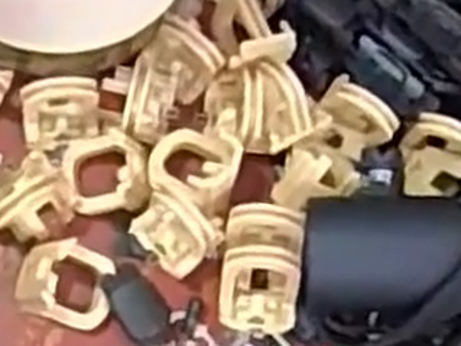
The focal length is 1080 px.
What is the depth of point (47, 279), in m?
0.284
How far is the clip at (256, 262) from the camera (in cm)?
29.5
